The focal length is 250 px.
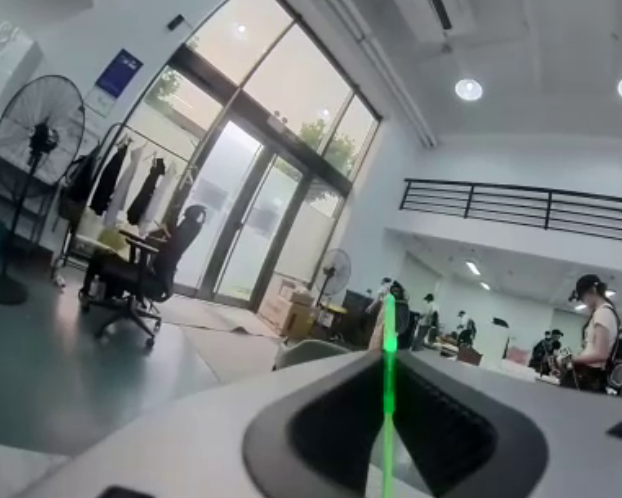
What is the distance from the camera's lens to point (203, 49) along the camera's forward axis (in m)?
2.587

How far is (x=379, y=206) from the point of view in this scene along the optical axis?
4.915m

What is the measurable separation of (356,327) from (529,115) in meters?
5.657

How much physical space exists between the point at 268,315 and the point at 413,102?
4.842m

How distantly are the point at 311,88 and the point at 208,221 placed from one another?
8.631 ft

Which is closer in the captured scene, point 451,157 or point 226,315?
point 226,315

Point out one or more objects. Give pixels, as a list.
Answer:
- star stick (387,422)

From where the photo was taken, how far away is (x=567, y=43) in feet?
5.859

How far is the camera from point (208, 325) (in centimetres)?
266.3

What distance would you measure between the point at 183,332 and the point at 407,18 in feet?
17.202

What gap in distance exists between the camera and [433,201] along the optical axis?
4741mm

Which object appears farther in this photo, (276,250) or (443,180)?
(443,180)

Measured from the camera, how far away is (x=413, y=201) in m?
5.074

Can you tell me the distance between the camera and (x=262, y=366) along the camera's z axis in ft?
7.323

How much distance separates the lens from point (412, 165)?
5.368 meters

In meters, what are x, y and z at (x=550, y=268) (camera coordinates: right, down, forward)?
(4.229, 0.443, 3.079)

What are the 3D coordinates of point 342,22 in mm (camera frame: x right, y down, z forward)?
(260, -3724, 3162)
